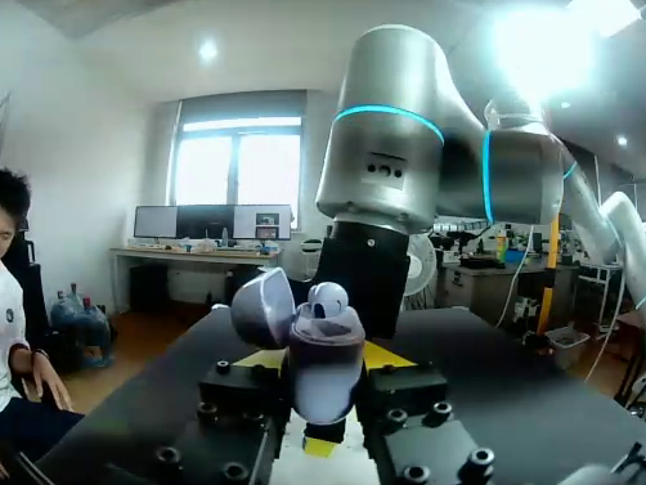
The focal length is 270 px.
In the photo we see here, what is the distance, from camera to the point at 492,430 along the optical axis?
204 millimetres

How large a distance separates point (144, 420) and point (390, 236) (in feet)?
1.07

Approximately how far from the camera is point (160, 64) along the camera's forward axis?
1855 millimetres

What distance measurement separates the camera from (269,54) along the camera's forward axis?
2.02m

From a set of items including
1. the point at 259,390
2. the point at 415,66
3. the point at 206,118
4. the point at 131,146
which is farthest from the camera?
the point at 206,118

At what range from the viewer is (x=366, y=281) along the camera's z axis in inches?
7.22

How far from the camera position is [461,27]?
1.46m

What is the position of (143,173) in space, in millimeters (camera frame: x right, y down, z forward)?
(-2069, -794, 2554)

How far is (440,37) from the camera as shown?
5.444 feet

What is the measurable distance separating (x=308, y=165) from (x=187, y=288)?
6.291 feet

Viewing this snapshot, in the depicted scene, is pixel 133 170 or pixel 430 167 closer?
pixel 430 167

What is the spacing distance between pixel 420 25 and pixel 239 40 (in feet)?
4.97

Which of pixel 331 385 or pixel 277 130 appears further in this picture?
pixel 277 130

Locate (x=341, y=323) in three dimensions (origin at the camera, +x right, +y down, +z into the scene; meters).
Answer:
(0.007, 0.028, 0.092)

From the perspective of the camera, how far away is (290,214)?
8.526 ft

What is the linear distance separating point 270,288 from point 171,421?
0.885 feet

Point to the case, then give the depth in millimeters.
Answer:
(322,360), 82 millimeters

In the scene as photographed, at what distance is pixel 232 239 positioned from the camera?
2.51 meters
